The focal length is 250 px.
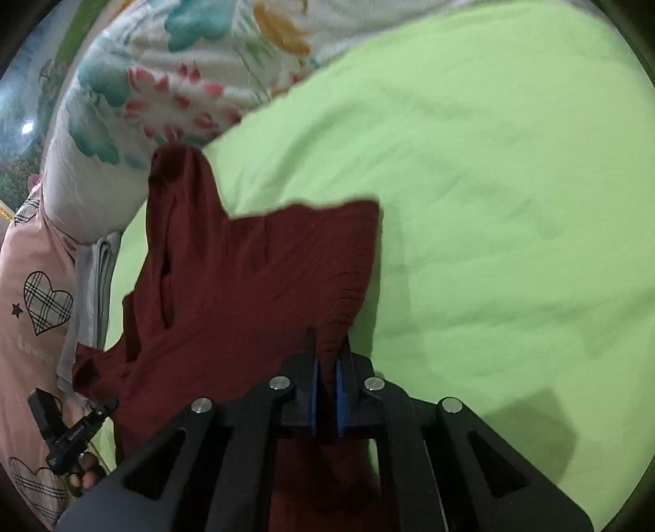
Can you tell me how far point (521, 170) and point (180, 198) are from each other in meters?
0.384

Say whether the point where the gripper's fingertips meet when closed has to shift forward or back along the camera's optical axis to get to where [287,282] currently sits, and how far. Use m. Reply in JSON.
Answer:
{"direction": "forward", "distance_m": 0.040}

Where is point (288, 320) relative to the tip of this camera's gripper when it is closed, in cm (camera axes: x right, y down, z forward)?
(-2.3, -0.5, 2.7)

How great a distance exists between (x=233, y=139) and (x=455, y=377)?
390mm

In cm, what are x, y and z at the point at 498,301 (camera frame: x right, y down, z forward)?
(8.2, 1.5, 9.6)

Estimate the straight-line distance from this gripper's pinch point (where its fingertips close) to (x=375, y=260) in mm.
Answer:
55

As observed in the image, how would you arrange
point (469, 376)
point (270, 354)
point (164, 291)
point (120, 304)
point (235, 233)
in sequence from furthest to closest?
point (120, 304) > point (164, 291) > point (235, 233) > point (270, 354) > point (469, 376)

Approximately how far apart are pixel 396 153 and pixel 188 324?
0.237 m

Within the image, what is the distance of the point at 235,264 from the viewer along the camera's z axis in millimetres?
212

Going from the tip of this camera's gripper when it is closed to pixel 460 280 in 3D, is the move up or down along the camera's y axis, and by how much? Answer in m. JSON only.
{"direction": "up", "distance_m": 0.031}

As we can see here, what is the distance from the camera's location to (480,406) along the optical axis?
0.083m

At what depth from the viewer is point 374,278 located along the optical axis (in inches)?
5.66

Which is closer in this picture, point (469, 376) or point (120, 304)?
point (469, 376)

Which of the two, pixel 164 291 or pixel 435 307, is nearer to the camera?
pixel 435 307

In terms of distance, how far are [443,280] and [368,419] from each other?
81mm

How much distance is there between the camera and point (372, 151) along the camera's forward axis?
0.579 ft

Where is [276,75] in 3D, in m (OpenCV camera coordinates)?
(-0.067, -0.285, 0.283)

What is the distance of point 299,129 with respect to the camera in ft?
0.779

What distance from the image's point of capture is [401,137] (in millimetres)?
164

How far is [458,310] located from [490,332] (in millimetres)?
20

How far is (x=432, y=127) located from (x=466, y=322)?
0.453 ft

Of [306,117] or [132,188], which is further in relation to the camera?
[132,188]

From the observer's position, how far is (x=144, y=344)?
251 mm

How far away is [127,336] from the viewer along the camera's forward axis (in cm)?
27.8

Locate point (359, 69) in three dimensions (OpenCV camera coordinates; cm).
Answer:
(4.3, -23.3, 22.2)

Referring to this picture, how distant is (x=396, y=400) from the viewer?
6.8 cm

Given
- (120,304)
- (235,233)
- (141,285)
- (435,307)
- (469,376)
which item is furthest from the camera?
(120,304)
